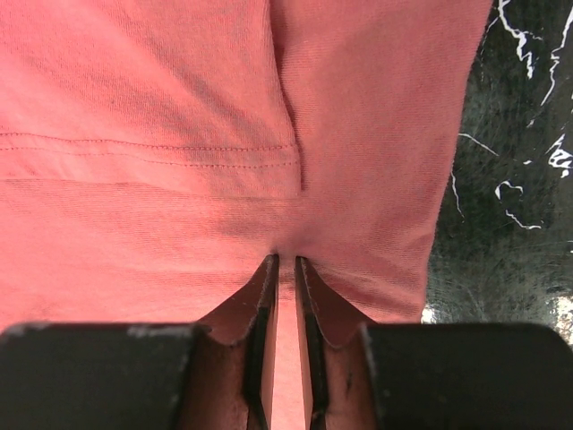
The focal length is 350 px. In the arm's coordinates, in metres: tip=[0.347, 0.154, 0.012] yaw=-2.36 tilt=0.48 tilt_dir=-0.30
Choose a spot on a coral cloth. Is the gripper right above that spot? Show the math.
Coral cloth: pixel (185, 141)
Spot straight below the gripper: (287, 260)
Error right in the picture ≈ -0.036 m
Error up in the picture ≈ 0.053 m
Picture right, in the arm's axes = (cos(yaw), sin(yaw)) = (cos(-2.36), sin(-2.36)) = (-0.710, -0.704)
Picture up, in the arm's axes = (-sin(yaw), cos(yaw)) = (0.704, -0.710)
Move = error right × picture right + error up × picture up = -0.036 × (-0.710, -0.704) + 0.053 × (0.704, -0.710) = (0.063, -0.012) m
New position = tip + move = (0.347, 0.154) + (0.063, -0.012) = (0.410, 0.142) m
Length of the move = √(0.063² + (-0.012)²) = 0.064 m
Lined up (within 0.02 m)? 0.064 ≥ 0.02, so no
